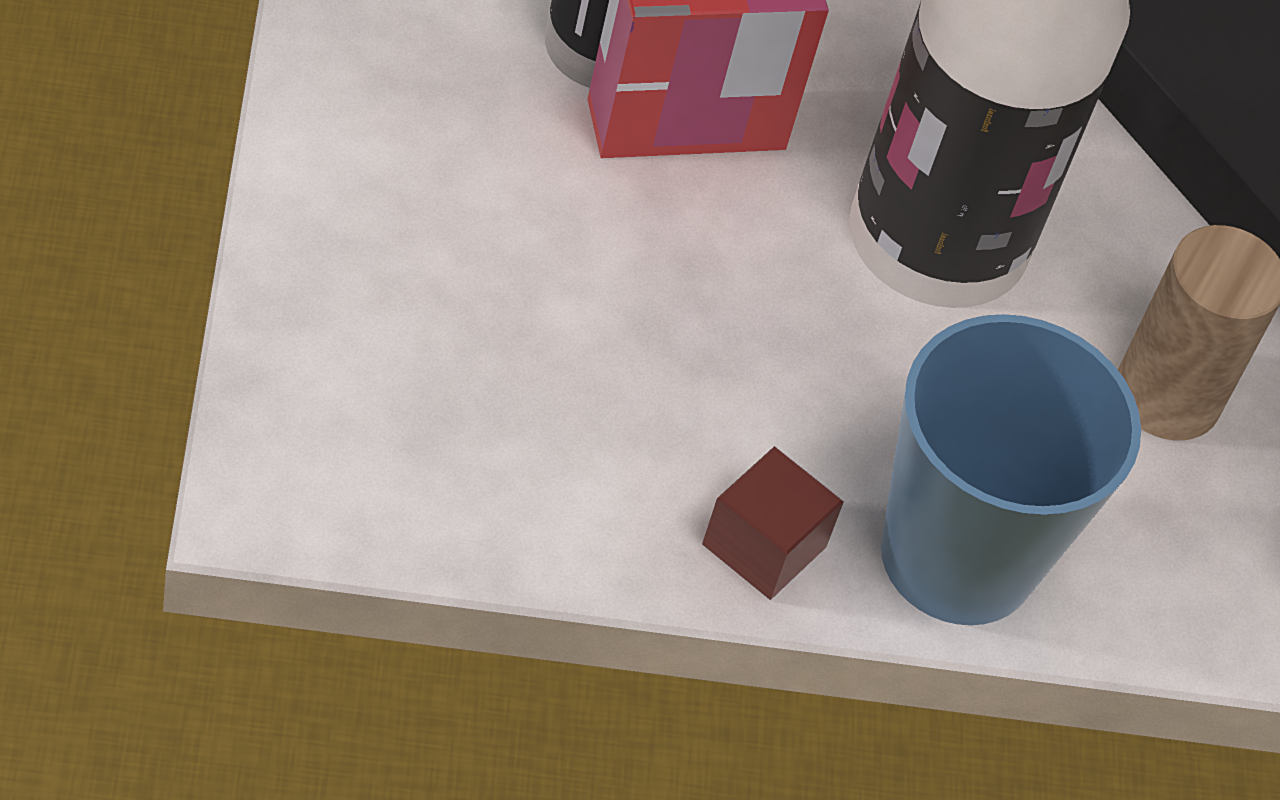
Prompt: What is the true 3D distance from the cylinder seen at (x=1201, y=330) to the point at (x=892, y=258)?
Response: Approximately 0.118 metres

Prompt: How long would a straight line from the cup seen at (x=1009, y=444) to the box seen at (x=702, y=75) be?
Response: Approximately 0.173 metres

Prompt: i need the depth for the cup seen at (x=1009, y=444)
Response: Approximately 1.071 metres

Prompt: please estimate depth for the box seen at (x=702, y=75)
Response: Approximately 1.126 metres

